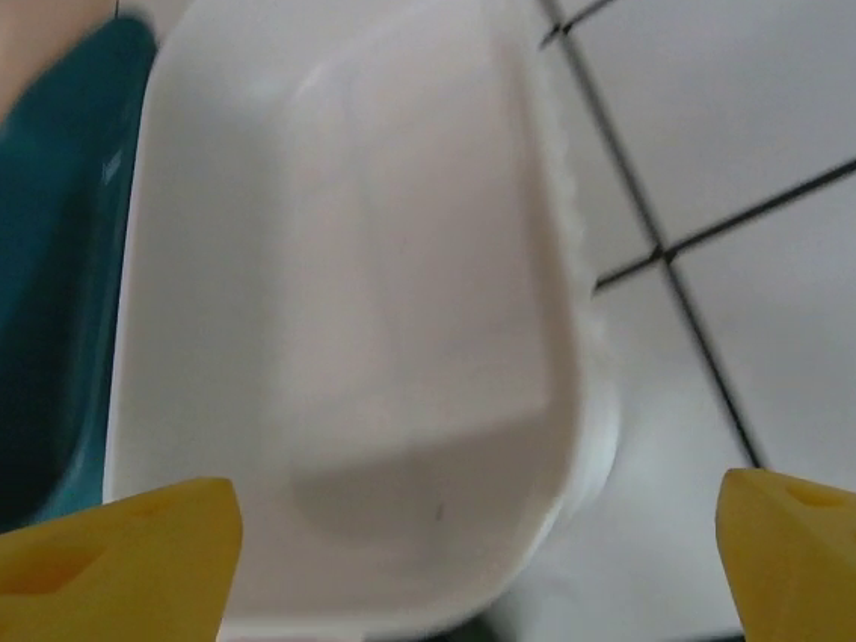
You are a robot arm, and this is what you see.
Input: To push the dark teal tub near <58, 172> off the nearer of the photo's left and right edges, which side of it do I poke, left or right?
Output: Right.
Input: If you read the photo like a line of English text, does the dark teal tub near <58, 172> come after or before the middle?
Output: Before.
